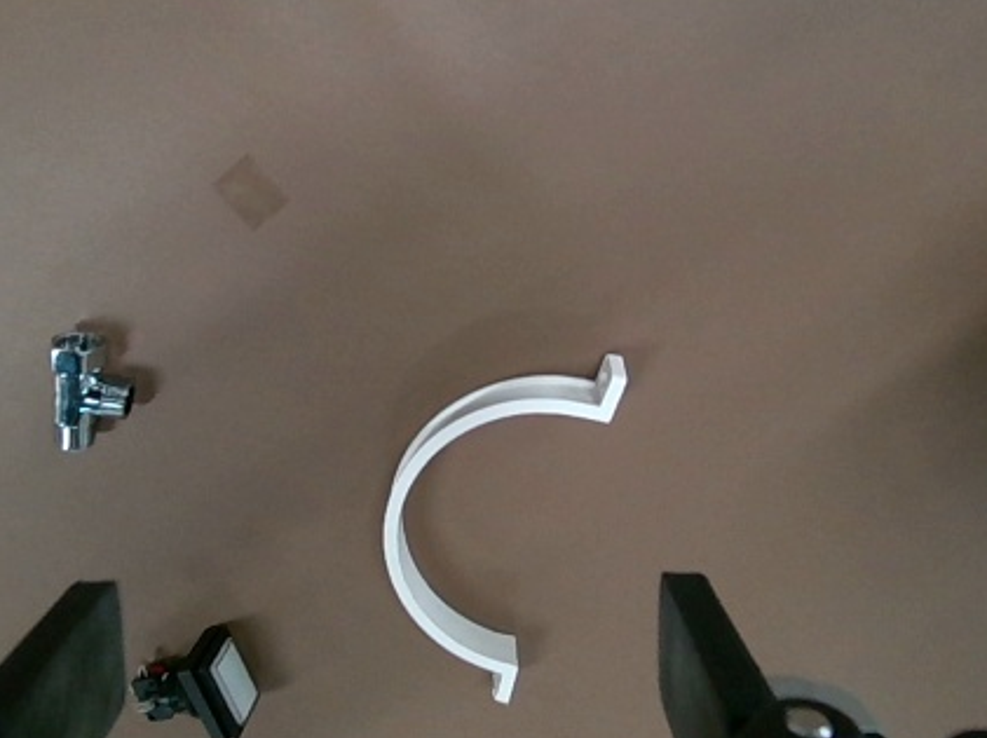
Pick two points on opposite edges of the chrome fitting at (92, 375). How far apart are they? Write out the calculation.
Real size ≈ 4.9 cm
Endpoints: (89, 332), (96, 426)
Size in the image = sqrt((96 - 89)^2 + (426 - 332)^2) = 94 px
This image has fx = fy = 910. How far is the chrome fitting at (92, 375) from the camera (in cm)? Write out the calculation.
Distance from the camera = focal length * real size / size in the image = 910 * 4.9 / 94 = 47.4 cm
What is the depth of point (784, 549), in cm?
47.1
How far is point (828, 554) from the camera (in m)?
0.472
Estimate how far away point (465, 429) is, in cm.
43.9
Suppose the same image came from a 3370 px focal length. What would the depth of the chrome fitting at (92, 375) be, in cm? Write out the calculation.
Distance from the camera = focal length * real size / size in the image = 3370 * 4.9 / 94 = 175.7 cm
